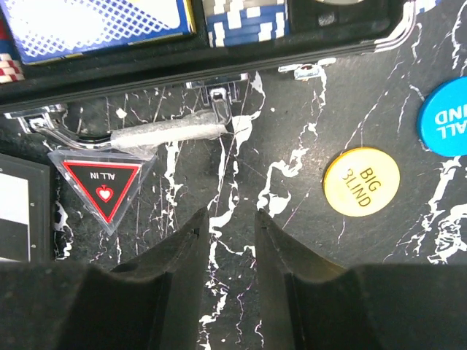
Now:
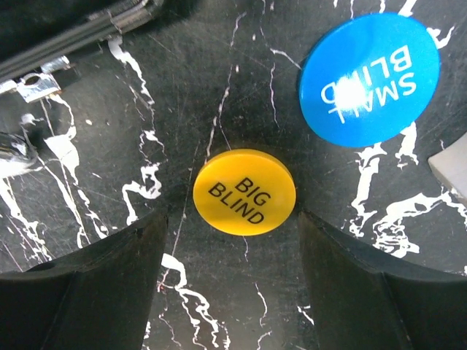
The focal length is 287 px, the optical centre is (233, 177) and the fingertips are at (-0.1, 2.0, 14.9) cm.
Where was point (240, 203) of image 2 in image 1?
[358, 187]
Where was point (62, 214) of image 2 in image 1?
[209, 180]
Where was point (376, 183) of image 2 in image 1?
[449, 187]
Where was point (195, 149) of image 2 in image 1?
[338, 142]
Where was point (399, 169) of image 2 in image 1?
[465, 179]
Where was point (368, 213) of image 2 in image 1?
[438, 211]
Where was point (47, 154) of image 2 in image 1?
[227, 127]
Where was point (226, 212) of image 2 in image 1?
[345, 193]
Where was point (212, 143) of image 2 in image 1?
[351, 140]
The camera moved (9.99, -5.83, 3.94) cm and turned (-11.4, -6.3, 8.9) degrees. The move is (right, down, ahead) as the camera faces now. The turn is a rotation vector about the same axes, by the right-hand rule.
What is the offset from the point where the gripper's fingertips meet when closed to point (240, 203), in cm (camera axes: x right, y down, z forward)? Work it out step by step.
Match in image 1: (358, 187)
Lens distortion: small
Without the rotation = (358, 187) rotated by (11.4, 6.3, -8.9) degrees = (396, 105)
Shift in x = 396 − 240 = 156 px
Pixels from centre = 396 − 233 = 163 px
Depth = (focal length × move right − pixels from centre × move ahead) / shift = (287 × 9.99 − 163 × 3.94) / 156 = (2867.13 − 642.22) / 156 = 2224.91 / 156 = 14.3 cm
Right of the camera = (x − centre x) × depth / focal length = (240 − 233) × 14.3 / 287 = 0.3 cm
Down from the camera = (y − centre y) × depth / focal length = (203 − 177) × 14.3 / 287 = 1.3 cm
Offset = (right, down, depth) − fingertips = (0.3, 1.3, 14.3) − (-0.1, 2.0, 14.9) = (0.4, -0.7, -0.6) cm
Would the fingertips close on that exact spot? yes
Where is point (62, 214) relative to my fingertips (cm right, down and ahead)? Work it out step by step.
Match in image 1: (209, 180)
Lens distortion: small
Without the rotation = (209, 180) rotated by (11.4, 6.3, -8.9) degrees = (237, 124)
Shift in x = 237 − 62 = 175 px
Pixels from centre = 237 − 233 = 4 px
Depth = (focal length × move right − pixels from centre × move ahead) / shift = (287 × 9.99 − 4 × 3.94) / 175 = (2867.13 − 15.76) / 175 = 2851.37 / 175 = 16.3 cm
Right of the camera ≈ -9.9 cm
Down from the camera ≈ 2.1 cm
Offset = (right, down, depth) − fingertips = (-9.9, 2.1, 16.3) − (-0.1, 2.0, 14.9) = (-9.8, 0.1, 1.4) cm
Would the fingertips close on that exact spot? no
